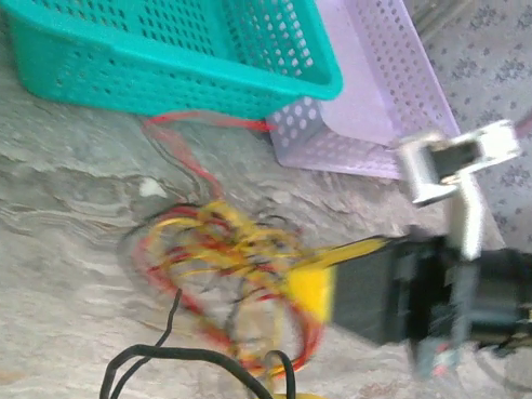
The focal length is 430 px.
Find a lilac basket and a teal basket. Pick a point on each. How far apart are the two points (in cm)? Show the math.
Lilac basket: pixel (391, 97), depth ≈ 59.9 cm
Teal basket: pixel (230, 51), depth ≈ 44.0 cm
Gap in the image plane ≈ 20.9 cm
Depth gap = 59.9 − 44.0 = 15.9 cm
Distance = √(gap in the image plane² + depth gap²) = √(20.9² + 15.9²) = 26.3 cm
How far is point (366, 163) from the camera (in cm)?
47.3
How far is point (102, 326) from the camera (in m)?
0.277
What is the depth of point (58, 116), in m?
0.313
